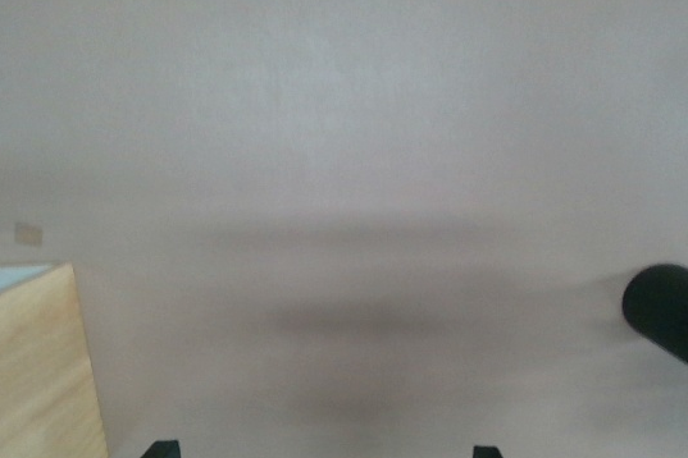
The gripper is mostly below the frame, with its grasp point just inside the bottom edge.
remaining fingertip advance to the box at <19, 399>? Around 11.2 in forward.
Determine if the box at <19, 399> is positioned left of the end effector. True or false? true
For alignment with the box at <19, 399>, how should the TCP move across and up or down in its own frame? You'd move 12.0 in left and 3.5 in down.
